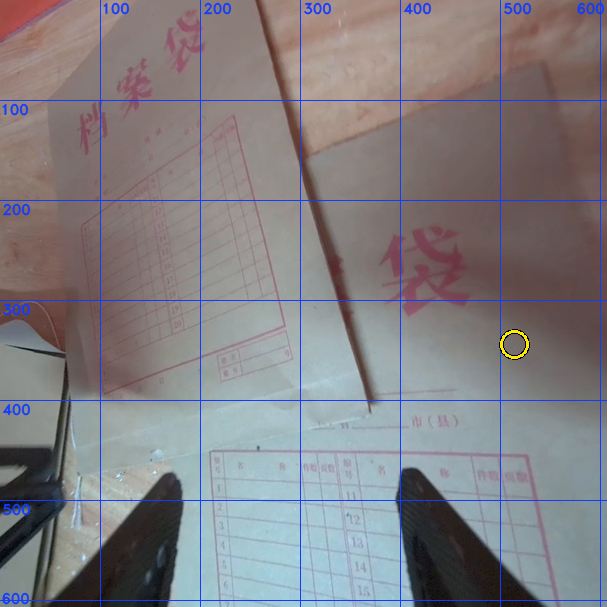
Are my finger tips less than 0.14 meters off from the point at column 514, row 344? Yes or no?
Yes.
